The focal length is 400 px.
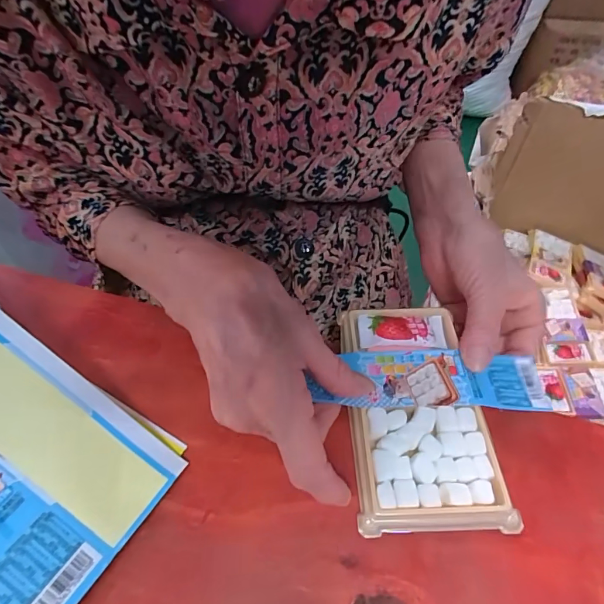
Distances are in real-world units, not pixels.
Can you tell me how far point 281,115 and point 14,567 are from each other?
0.851ft

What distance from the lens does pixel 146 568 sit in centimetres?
19.2

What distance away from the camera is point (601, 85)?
146.6cm

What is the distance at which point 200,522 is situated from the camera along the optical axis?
0.665 feet

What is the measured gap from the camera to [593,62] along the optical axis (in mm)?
1497

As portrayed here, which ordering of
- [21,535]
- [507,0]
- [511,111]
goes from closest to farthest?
[21,535], [507,0], [511,111]

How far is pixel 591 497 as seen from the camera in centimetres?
21.1

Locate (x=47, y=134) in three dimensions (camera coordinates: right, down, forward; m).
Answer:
(-0.163, -0.107, 0.254)

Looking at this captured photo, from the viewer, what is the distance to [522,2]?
0.240 metres

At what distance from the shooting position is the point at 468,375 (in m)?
0.238

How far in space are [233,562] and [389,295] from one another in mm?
251

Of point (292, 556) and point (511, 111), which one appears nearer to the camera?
point (292, 556)

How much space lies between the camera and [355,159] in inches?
10.52

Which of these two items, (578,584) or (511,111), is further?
(511,111)

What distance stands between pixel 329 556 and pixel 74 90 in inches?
11.29

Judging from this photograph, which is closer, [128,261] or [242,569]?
[242,569]

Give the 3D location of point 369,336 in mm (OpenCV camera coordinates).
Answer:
(44, 22, 259)

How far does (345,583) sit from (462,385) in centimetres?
12.2

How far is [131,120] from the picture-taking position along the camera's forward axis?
8.89 inches

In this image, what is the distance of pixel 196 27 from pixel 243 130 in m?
0.057

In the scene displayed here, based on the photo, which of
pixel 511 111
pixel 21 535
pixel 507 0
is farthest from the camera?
pixel 511 111

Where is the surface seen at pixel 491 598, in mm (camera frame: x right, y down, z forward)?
(88, 138, 184)

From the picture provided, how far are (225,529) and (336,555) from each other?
2.22 inches
